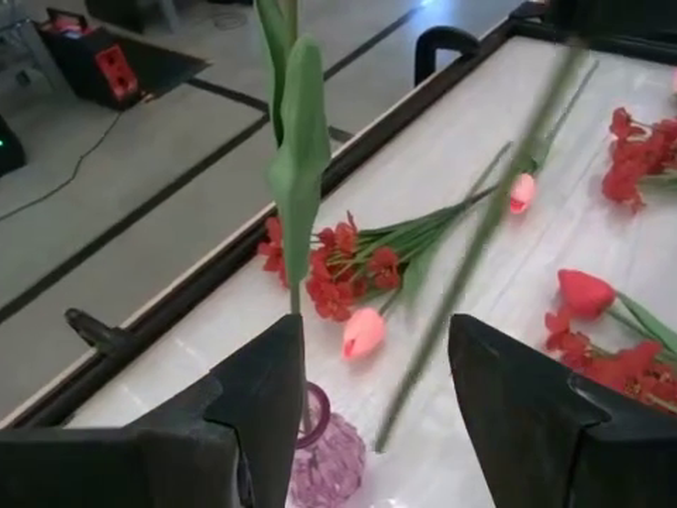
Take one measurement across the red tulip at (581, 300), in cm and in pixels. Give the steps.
Physical size ≈ 3.5 cm
Edge pixels: (576, 316), (590, 275)
Size in the image = √((590 − 576)² + (316 − 275)²) = 43 px
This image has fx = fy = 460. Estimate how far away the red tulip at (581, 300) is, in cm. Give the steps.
Depth = focal length × physical size ÷ size in the image = 460 × 3.5 ÷ 43 = 37.4 cm
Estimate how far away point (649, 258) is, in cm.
39.9
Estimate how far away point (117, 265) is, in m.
1.629
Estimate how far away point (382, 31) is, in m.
2.527
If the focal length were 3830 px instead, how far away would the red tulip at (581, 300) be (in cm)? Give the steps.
Depth = focal length × physical size ÷ size in the image = 3830 × 3.5 ÷ 43 = 311.7 cm
